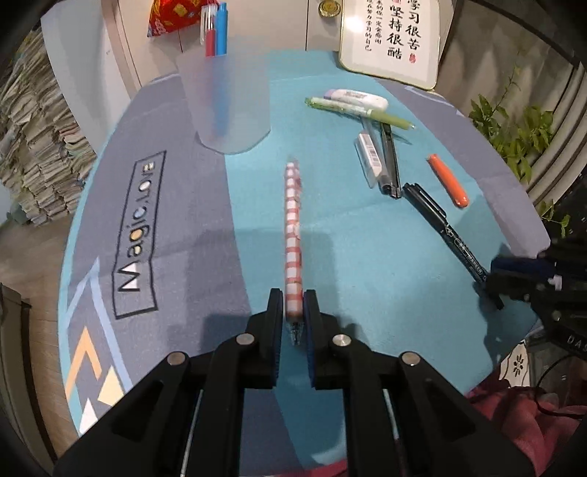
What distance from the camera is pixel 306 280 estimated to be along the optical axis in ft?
0.44

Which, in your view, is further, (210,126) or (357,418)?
(210,126)

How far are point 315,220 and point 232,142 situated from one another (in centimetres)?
10.1

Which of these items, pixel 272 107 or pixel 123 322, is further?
pixel 272 107

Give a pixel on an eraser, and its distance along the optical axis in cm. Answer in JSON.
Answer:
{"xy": [361, 96], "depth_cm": 21.1}

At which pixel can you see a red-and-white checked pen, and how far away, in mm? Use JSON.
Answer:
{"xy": [292, 226], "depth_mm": 145}

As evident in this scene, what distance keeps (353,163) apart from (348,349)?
0.523ft

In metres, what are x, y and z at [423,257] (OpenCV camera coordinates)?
(0.093, 0.013, 0.145)

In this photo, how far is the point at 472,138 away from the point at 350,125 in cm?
21.6

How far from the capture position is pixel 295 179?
165 mm

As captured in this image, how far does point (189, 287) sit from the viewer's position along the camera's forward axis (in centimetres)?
13.0

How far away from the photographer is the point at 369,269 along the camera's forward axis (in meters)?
0.14

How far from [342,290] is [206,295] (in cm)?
8.3

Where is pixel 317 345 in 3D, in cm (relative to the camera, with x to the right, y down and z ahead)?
(0.8, 4.0, 7.8)

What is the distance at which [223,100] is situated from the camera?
141 millimetres

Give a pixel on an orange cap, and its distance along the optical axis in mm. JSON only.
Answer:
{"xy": [447, 179], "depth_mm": 173}

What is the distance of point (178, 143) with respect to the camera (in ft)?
0.65

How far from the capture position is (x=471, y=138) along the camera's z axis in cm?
23.8

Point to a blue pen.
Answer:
(221, 29)

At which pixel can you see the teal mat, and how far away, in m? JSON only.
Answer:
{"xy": [367, 275], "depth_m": 0.138}

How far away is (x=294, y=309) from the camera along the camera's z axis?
11.9 centimetres

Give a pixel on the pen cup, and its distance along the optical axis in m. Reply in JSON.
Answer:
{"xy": [225, 98], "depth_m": 0.139}
